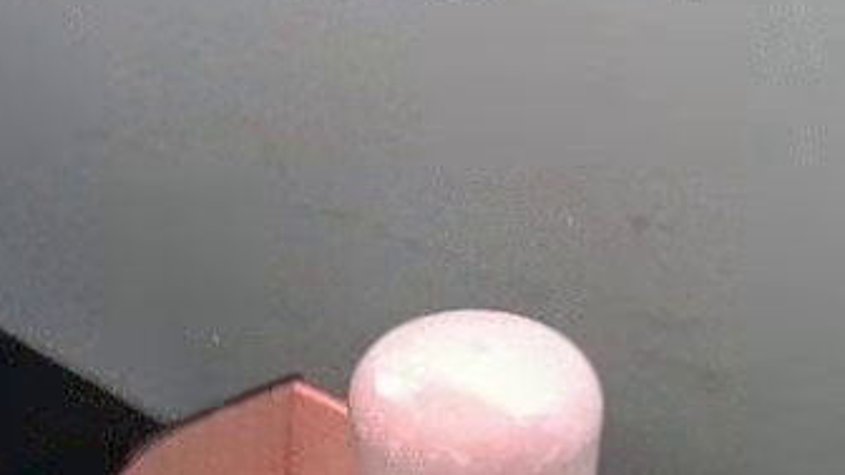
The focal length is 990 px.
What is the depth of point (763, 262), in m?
0.391
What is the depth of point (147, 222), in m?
0.634
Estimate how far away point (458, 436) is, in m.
0.118
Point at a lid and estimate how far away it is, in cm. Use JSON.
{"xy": [471, 405], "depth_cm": 11.9}
